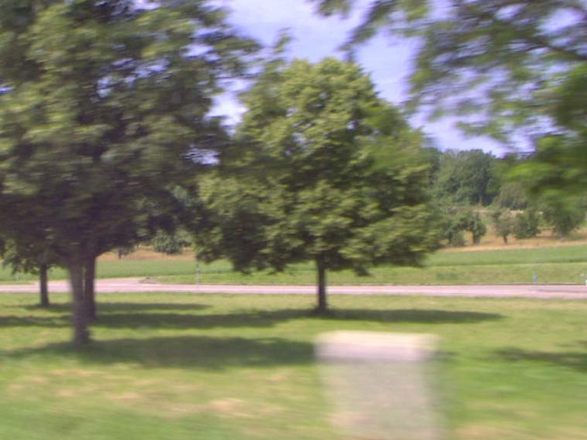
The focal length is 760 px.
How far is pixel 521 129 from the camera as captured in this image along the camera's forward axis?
23.3m

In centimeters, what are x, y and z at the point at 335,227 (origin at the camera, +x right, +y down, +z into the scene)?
(158, 32, 3226)

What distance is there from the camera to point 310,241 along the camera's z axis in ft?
122

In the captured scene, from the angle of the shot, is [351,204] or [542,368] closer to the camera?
[542,368]

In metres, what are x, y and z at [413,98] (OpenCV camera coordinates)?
(2.27, -2.34, 16.29)

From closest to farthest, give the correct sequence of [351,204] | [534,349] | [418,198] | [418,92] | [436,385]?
[436,385] < [418,92] < [534,349] < [351,204] < [418,198]

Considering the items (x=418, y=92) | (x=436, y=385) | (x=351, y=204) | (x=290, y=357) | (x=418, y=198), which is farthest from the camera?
(x=418, y=198)

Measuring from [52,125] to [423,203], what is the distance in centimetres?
2406

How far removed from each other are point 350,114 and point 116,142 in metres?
19.1

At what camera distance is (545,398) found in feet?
40.6

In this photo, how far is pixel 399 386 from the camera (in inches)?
510

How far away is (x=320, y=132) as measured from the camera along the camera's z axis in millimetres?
33391

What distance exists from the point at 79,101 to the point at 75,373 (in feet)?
17.4

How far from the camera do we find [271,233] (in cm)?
3320

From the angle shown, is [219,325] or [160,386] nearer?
[160,386]

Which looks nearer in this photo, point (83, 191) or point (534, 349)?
point (83, 191)

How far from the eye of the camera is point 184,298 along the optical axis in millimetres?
52279

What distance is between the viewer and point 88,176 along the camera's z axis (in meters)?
14.0

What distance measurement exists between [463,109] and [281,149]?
19.0 metres

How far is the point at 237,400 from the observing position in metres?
10.9

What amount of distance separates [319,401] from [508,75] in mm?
6513

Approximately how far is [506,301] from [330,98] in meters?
24.7

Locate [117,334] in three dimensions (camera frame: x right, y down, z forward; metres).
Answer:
(-5.82, 3.66, 24.62)
